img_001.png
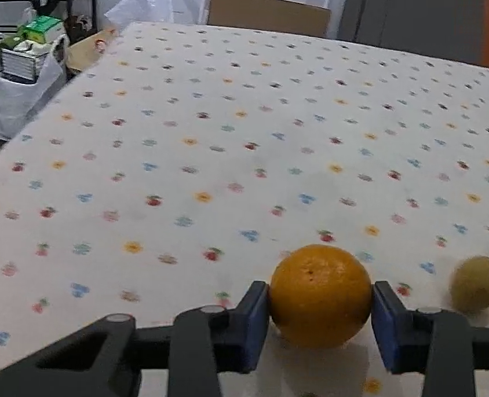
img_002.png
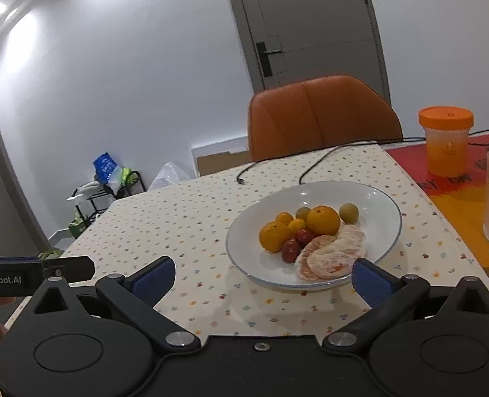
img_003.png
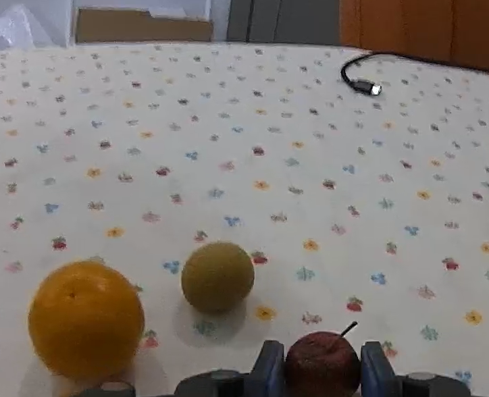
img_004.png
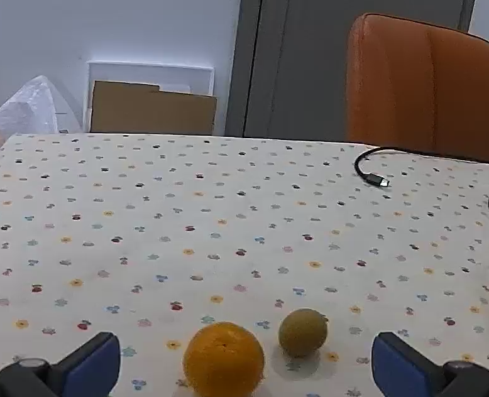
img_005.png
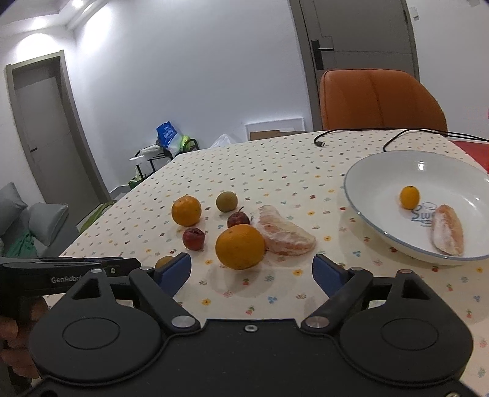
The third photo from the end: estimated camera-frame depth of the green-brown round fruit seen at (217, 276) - 18.0 cm
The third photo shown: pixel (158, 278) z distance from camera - 20.1 cm
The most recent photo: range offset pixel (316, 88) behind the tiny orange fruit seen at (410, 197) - 125.3 cm
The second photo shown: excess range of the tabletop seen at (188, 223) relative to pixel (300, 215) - 12.4 cm
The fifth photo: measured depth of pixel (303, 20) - 119.7 cm
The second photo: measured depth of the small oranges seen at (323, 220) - 31.8 cm
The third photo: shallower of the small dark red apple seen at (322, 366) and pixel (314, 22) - the small dark red apple seen at (322, 366)
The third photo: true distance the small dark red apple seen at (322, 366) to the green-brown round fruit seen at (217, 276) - 5.5 cm
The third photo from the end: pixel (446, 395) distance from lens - 8.7 cm
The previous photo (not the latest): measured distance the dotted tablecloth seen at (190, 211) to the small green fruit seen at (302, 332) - 16.2 cm
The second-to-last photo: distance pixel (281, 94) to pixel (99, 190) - 139.9 cm
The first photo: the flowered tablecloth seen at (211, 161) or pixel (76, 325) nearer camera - pixel (76, 325)
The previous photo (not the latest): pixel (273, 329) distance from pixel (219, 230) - 10.8 cm
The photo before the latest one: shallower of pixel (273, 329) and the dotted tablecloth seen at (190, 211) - pixel (273, 329)
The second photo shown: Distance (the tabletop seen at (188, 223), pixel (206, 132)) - 146.2 cm
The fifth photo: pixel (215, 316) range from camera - 16.2 cm
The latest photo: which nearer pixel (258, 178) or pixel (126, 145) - pixel (258, 178)
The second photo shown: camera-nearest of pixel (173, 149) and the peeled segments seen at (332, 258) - the peeled segments seen at (332, 258)
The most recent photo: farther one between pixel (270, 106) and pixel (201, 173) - pixel (270, 106)
